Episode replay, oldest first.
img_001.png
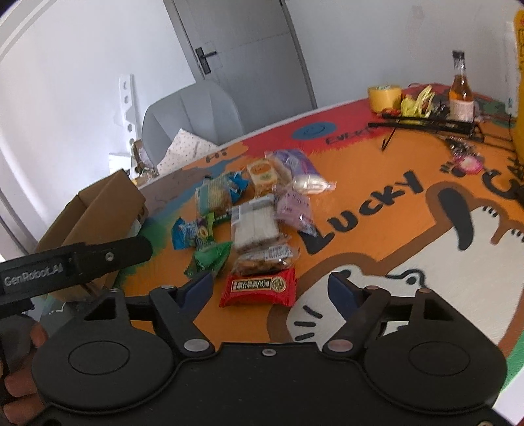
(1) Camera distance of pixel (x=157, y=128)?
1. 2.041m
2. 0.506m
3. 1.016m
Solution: 3. 1.016m
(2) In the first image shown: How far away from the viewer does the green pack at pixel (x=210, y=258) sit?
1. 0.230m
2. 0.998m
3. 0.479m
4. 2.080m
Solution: 1. 0.230m
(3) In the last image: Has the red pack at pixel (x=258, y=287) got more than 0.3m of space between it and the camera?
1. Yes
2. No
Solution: 2. No
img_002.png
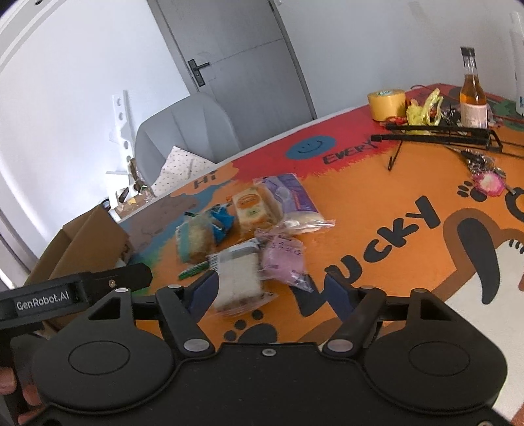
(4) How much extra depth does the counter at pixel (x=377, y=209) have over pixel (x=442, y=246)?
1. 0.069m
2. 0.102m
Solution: 1. 0.069m
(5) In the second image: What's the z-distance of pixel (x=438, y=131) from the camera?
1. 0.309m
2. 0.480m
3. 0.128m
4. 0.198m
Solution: 1. 0.309m
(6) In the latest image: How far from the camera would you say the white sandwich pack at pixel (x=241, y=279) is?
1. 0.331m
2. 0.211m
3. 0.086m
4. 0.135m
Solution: 2. 0.211m
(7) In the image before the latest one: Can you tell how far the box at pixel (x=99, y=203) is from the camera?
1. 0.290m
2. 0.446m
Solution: 1. 0.290m
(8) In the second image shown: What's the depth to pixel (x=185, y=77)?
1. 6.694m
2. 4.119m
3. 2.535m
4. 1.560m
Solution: 4. 1.560m
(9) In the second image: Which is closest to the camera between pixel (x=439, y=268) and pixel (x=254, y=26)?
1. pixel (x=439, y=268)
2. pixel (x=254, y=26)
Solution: 1. pixel (x=439, y=268)
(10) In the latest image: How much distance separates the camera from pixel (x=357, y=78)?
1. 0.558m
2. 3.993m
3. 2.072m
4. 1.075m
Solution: 4. 1.075m
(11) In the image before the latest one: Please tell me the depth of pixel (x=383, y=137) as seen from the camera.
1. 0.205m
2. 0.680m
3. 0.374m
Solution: 3. 0.374m
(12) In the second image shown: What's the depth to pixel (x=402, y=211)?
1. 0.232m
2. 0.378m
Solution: 1. 0.232m
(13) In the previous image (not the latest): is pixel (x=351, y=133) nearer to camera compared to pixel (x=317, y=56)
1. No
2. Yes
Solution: 2. Yes
